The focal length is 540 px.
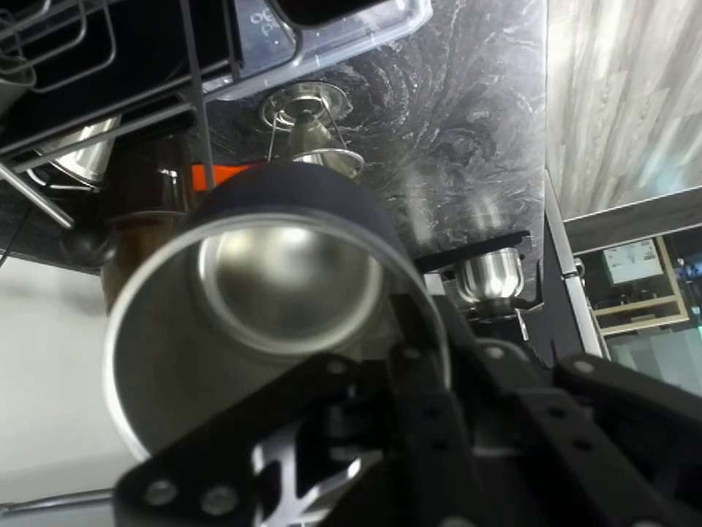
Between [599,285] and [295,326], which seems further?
[599,285]

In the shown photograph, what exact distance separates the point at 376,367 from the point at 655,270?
5457mm

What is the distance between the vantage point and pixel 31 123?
307 mm

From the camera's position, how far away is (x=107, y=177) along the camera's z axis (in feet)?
1.803

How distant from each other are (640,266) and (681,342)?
0.759 metres

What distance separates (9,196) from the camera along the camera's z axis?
584 mm

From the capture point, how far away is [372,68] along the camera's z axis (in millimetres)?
564

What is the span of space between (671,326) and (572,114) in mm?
3051

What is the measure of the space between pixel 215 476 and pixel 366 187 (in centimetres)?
80.1

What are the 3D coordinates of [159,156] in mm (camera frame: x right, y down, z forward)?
(-202, -113, 560)

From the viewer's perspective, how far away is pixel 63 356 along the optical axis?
650mm

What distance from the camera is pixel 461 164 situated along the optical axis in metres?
0.852

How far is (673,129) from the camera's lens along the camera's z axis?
3.194 metres

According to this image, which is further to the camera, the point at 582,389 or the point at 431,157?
the point at 431,157

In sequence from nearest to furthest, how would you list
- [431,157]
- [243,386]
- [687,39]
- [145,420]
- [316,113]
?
[145,420], [243,386], [316,113], [431,157], [687,39]

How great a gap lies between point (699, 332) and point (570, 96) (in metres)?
3.320

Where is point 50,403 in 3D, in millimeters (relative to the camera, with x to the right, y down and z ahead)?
(-352, 164, 613)

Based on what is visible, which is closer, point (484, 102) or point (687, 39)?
point (484, 102)

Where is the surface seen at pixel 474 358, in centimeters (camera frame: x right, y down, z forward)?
(2.9, 2.3, 12.9)

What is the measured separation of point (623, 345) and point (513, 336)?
13.682ft

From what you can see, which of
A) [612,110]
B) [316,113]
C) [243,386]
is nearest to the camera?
[243,386]

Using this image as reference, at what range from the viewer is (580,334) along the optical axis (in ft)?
10.273

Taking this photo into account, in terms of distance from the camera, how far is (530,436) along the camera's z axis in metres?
0.096
